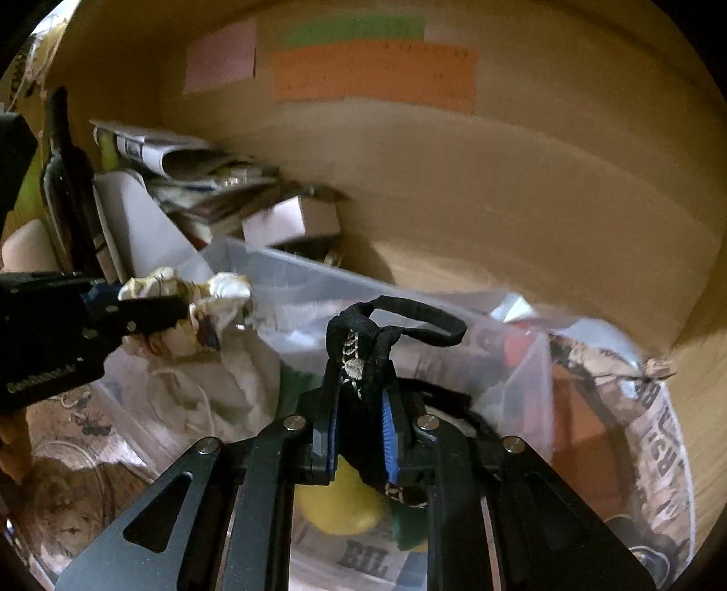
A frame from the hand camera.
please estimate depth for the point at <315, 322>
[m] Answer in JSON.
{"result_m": 0.234}
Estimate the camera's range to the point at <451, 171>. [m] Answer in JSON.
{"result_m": 0.216}
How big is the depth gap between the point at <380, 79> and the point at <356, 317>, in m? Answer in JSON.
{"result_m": 0.059}
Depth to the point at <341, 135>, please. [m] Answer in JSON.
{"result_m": 0.237}
